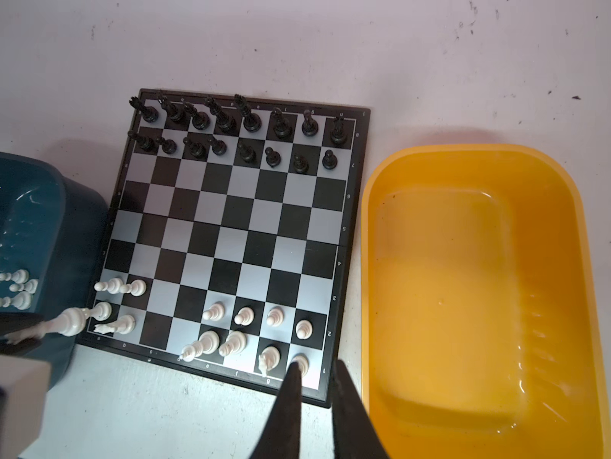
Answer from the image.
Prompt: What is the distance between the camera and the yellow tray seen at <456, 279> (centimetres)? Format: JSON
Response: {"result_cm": 25.0}

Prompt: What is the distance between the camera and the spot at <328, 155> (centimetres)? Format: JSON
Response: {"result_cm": 25.0}

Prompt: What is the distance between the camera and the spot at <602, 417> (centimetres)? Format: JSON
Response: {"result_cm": 16.7}

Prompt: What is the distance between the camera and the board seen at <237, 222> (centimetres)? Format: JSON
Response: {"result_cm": 27.8}

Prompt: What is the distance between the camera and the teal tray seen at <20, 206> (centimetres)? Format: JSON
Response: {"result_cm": 33.8}

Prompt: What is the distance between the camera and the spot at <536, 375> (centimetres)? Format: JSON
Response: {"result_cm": 21.9}

